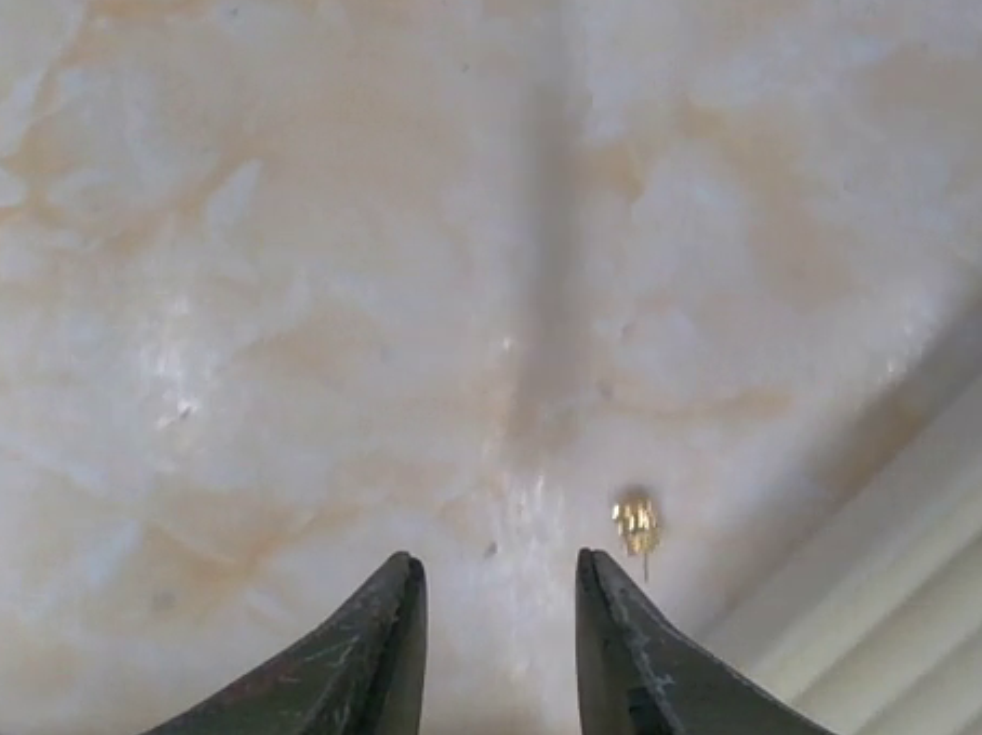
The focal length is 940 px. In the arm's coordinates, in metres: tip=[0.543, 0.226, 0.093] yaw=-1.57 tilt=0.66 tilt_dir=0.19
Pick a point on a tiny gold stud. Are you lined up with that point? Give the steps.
Tiny gold stud: at (634, 513)
Spot straight below the gripper: (546, 464)
Error right in the image ≈ 0.021 m
Error up in the image ≈ -0.011 m
Image right, in the arm's axes = (cos(yaw), sin(yaw)) = (cos(-1.57), sin(-1.57)) = (0.001, -1.000)
Image up, in the arm's axes = (-sin(yaw), cos(yaw)) = (1.000, 0.001)
Move = error right × image right + error up × image up = 0.021 × (0.001, -1.000) + (-0.011) × (1.000, 0.001) = (-0.011, -0.021) m
Target = tip + move = (0.543, 0.226) + (-0.011, -0.021) = (0.532, 0.205) m
Distance to move = √((-0.011)² + (-0.021)²) = 0.024 m
Lined up (within 0.02 m)? 0.024 ≥ 0.02, so no
